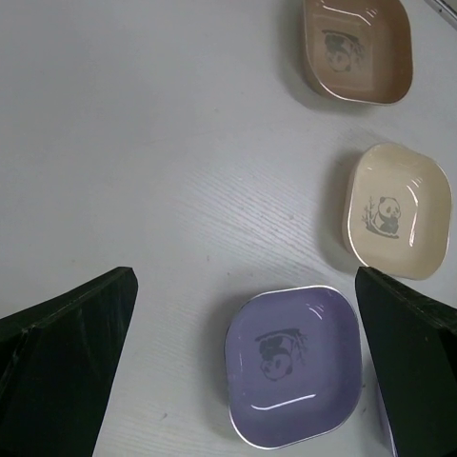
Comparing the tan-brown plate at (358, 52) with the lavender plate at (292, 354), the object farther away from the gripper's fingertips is the tan-brown plate.
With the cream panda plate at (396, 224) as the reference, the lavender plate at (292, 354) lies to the left in the picture.
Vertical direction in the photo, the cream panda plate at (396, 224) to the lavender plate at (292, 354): down.
